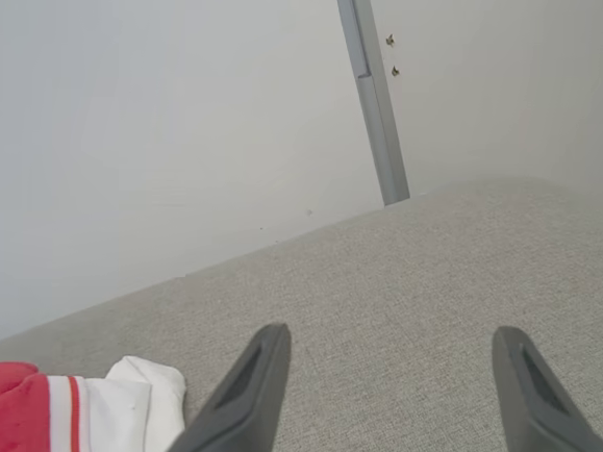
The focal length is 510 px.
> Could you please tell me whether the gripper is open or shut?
Open
> What's the range from the camera to the white wall located at column 31, row 84, in centimetres?
56.7 cm
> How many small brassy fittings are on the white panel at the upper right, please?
Two
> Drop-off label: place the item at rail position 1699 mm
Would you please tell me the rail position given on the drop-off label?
The rail position given is 1699 mm.
> From where the camera sits, does point column 226, row 171 lie nearer than point column 600, row 52?
yes
> Report the depth value at point column 154, row 337. Measure in centimetres.
39.3 cm
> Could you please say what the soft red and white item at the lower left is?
A piece of cloth
